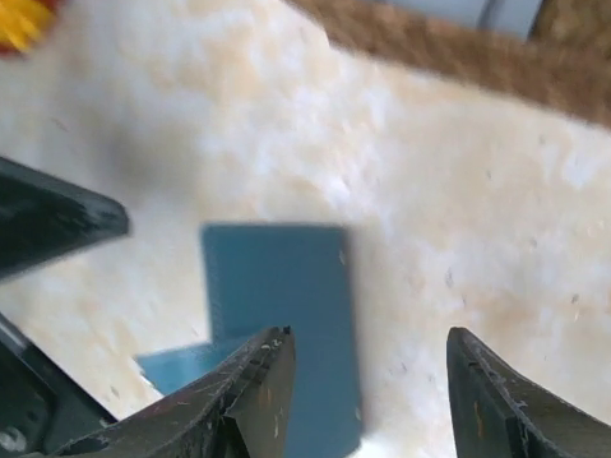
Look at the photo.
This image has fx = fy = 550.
Is the point at (181, 37) in excess of 60cm from the lens? Write 1 for yes and 0 for no.
Answer:
0
Compare the depth of the point at (73, 356) and the point at (556, 170); which is closer to the camera? Reply in plain English.
Answer:
When the point at (73, 356) and the point at (556, 170) are compared by distance to the camera, the closer is the point at (556, 170).
Estimate the distance from the camera to the point at (226, 239). Answer in cm. Reply in plain English.
Answer:
Looking through the camera, the point at (226, 239) is about 21.1cm away.
Report the depth value at the point at (68, 248). Answer in cm. Reply in plain English.
Answer:
The distance between the camera and the point at (68, 248) comes out to 23.6cm.
Range to the point at (227, 324)? Answer in cm. Reply in plain English.
Answer:
The camera sees the point at (227, 324) at a depth of 20.5cm.
If I'm looking through this camera, how far away is the point at (508, 9)? Answer in cm. Reply in plain English.
Answer:
The point at (508, 9) has a depth from the camera of 22.3cm.
